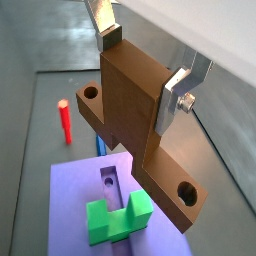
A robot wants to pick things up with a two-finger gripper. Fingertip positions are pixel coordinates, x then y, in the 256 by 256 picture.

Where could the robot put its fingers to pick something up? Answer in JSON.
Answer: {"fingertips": [[55, 119], [73, 115]]}

